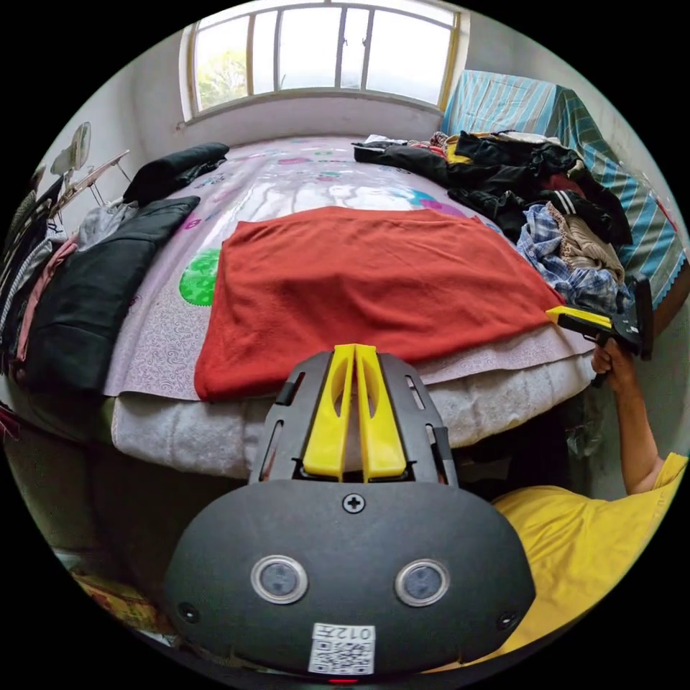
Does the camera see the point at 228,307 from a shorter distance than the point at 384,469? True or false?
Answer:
False.
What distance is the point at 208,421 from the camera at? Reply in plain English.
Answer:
Close to 0.186 m.
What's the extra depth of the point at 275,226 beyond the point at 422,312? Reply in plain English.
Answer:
Around 0.082 m deeper.
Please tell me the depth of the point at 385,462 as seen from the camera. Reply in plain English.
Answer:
Estimated at 0.063 m.
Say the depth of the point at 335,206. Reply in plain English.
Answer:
Depth: 0.394 m.
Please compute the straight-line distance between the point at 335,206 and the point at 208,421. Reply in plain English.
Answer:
0.477 m or so.
